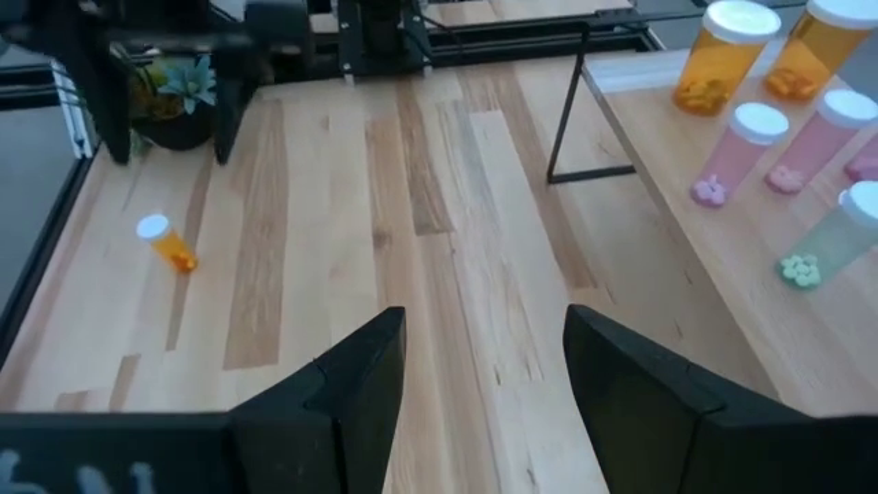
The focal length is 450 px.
Q: If the robot moves its gripper to the right, does the gripper move away from the white-capped pink bottle located at x=845, y=114?
A. No B. Yes
A: A
Q: In this gripper-camera view, which is farther from the fingertips: the small orange bottle located at x=157, y=232 or the white cap located at x=742, y=22?
A. the small orange bottle B. the white cap
A: A
Q: Does moving the small orange bottle located at x=157, y=232 to where the white-capped pink bottle located at x=845, y=114 is mean moving it farther from the camera or closer to the camera?
A. farther B. closer
A: B
